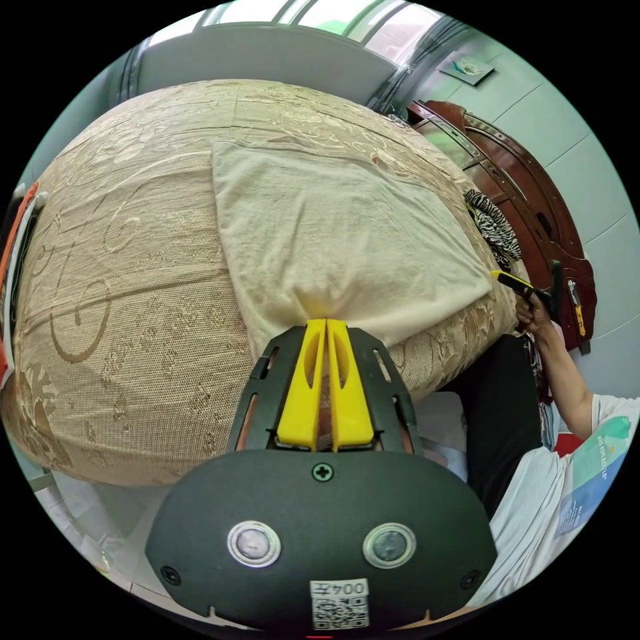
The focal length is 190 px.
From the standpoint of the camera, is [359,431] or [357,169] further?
[357,169]

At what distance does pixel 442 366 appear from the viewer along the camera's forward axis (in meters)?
0.286

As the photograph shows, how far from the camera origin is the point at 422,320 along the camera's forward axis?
0.254m

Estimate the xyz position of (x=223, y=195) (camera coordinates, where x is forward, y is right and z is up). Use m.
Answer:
(0.187, -0.129, 0.168)

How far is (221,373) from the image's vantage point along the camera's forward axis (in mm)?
151

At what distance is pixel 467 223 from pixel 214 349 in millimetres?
1019

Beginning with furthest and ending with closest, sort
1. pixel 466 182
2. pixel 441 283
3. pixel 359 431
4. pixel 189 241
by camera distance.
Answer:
pixel 466 182
pixel 441 283
pixel 189 241
pixel 359 431

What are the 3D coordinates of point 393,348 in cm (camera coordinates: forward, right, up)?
(23.5, 9.0, -2.9)

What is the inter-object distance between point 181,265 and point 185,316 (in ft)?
0.206

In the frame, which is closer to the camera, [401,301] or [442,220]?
[401,301]

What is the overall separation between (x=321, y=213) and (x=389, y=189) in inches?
10.30

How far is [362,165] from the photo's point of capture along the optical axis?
360 mm

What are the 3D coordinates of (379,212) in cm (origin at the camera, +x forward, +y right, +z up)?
(30.6, 10.2, 21.2)

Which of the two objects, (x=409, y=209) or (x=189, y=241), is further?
(x=409, y=209)

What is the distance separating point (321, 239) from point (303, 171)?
176mm

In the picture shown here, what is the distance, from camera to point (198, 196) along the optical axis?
0.193 m

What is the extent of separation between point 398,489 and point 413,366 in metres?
0.234

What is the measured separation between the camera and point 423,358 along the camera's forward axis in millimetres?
261

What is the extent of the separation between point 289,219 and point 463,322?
1.237 ft

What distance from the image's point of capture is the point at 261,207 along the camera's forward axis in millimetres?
207

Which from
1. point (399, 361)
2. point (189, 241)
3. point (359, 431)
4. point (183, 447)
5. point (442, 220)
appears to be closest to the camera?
point (359, 431)

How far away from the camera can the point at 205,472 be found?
4.1cm

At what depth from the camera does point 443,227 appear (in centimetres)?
41.8
